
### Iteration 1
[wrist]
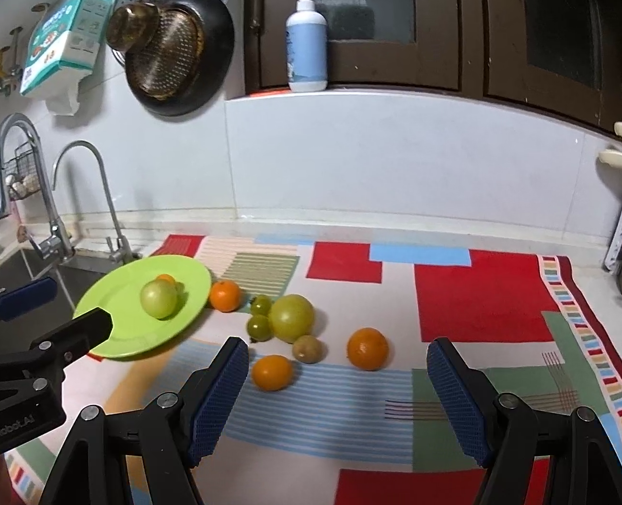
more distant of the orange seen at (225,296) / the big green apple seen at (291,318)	the orange
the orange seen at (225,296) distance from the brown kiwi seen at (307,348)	130 mm
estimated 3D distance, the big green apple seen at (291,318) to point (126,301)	266 mm
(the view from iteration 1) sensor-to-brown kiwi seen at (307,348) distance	270 mm
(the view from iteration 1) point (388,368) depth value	266 mm

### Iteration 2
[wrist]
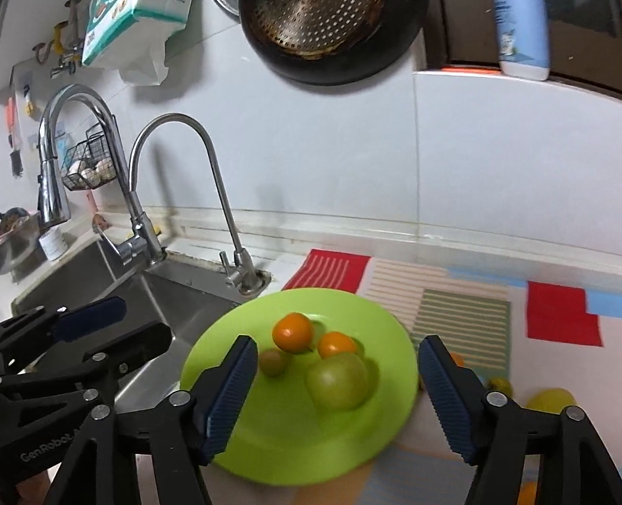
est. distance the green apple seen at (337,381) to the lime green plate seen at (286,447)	69 mm
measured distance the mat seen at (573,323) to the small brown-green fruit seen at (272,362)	327 mm
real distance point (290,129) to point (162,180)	354 mm
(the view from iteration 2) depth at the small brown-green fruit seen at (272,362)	254 mm
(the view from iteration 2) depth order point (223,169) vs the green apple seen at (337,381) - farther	point (223,169)

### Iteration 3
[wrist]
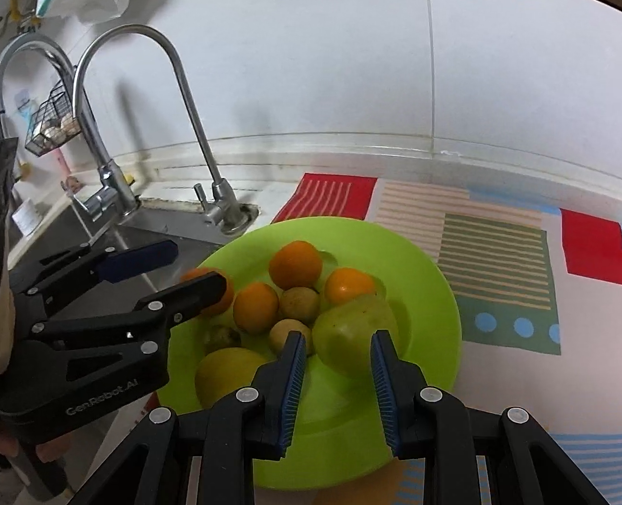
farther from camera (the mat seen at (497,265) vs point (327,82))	point (327,82)
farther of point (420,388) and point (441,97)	point (441,97)
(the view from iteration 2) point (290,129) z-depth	369 mm
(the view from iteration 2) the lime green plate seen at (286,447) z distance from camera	193 mm
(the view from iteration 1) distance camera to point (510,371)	235 mm
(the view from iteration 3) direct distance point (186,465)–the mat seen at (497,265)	249 mm
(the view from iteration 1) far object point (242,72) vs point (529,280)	point (242,72)
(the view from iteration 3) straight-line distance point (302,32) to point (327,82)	65 mm
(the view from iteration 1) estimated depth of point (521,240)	396 mm
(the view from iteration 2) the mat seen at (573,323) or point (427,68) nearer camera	the mat seen at (573,323)
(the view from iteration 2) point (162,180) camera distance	568 mm
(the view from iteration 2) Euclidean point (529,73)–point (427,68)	127 mm
